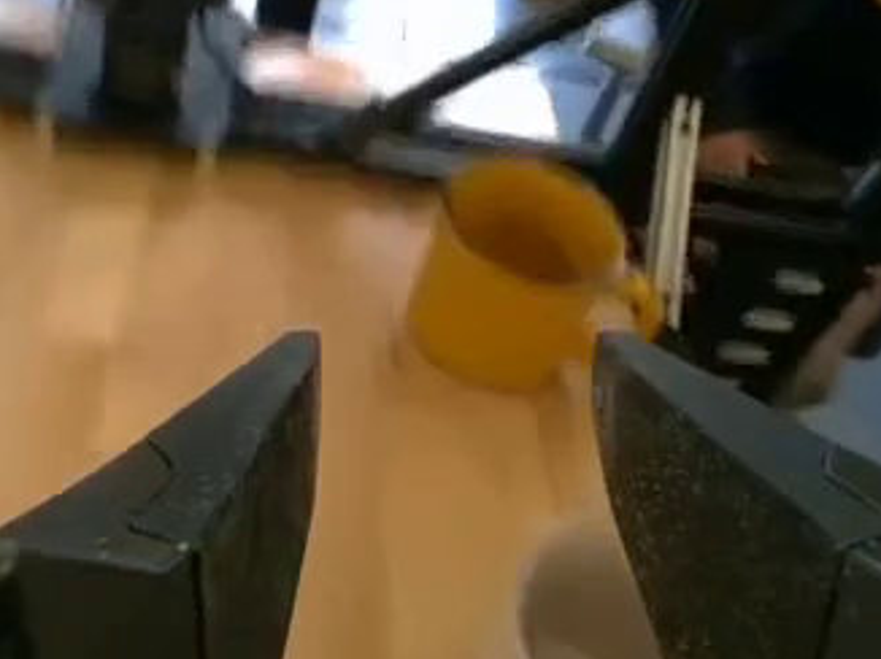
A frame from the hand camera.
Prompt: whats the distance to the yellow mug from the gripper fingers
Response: Approximately 43.5 centimeters.

